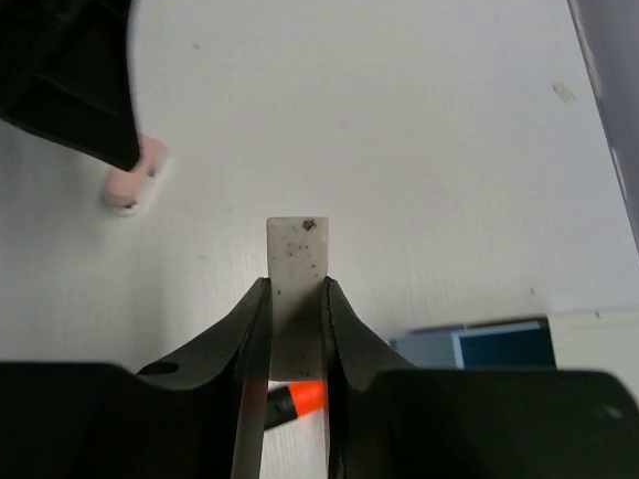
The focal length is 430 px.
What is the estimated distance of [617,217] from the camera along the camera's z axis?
1.680 ft

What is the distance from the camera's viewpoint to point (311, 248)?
14.4 cm

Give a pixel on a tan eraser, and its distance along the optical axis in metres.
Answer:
[298, 252], 0.144 metres

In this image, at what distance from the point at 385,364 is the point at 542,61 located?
0.591m

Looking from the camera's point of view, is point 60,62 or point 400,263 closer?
point 60,62

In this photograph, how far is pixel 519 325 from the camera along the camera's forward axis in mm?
255

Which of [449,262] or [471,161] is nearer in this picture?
[449,262]

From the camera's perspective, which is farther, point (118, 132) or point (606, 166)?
point (606, 166)

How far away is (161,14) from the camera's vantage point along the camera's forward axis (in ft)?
1.302

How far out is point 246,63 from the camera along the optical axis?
0.411 meters

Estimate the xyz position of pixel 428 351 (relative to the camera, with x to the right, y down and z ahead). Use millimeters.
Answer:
(63, 65, 251)

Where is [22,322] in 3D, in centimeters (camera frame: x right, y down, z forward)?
(-21.2, 5.9, 30.4)

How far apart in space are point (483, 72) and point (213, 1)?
31.1 cm

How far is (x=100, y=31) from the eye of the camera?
18.4 centimetres

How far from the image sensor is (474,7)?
530 mm

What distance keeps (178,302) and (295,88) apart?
0.230 m

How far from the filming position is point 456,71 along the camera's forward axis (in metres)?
0.492
